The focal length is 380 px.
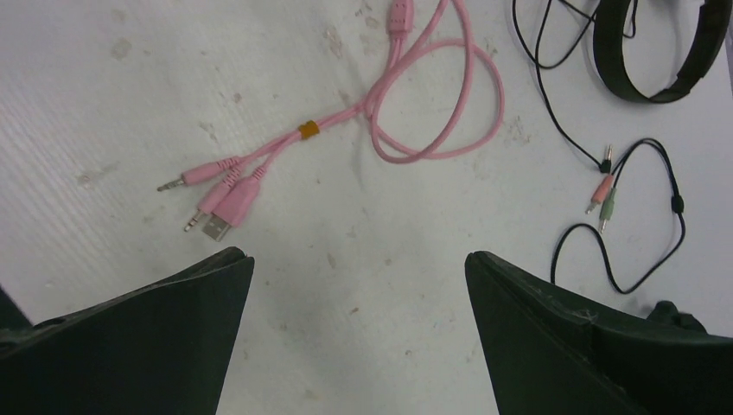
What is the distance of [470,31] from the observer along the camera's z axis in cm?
29.1

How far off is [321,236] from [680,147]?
0.436 m

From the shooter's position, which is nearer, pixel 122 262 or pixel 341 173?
pixel 122 262

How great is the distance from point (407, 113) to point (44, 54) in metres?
0.213

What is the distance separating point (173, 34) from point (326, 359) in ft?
0.751

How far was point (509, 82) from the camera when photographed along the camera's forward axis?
0.313 metres

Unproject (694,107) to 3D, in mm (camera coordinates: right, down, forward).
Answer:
(383, -115, 429)

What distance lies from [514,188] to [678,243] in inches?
10.83

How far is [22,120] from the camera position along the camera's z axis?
186 millimetres

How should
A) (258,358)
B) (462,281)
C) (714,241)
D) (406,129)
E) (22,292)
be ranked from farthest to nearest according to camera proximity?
(714,241)
(462,281)
(406,129)
(258,358)
(22,292)

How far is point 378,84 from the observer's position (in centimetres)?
26.4

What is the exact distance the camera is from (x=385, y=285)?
282 mm

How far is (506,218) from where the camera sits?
32.6 cm

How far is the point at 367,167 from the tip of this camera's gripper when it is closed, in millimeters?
127

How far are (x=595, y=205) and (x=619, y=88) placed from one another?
0.372 ft

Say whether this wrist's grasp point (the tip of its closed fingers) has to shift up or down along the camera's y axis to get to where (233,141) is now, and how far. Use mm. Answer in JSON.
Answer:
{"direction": "up", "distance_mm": 58}

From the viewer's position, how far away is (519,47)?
0.313 m

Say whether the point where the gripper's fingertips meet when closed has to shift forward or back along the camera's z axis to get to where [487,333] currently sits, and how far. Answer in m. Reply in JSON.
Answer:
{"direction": "back", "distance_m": 0.027}

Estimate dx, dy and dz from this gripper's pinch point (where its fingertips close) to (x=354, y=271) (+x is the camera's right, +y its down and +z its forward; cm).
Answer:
(-0.3, 2.8, 12.1)

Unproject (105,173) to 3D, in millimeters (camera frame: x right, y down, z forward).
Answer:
(-141, -18, 203)

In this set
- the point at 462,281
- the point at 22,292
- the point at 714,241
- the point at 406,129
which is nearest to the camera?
the point at 22,292

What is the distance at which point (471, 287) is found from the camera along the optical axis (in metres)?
0.140

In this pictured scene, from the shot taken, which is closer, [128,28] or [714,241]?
[128,28]

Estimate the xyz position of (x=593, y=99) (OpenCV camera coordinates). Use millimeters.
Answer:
(221, -103, 357)

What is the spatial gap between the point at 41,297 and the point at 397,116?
23.8cm

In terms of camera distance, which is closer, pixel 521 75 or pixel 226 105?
pixel 226 105

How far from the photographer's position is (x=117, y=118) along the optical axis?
0.203m
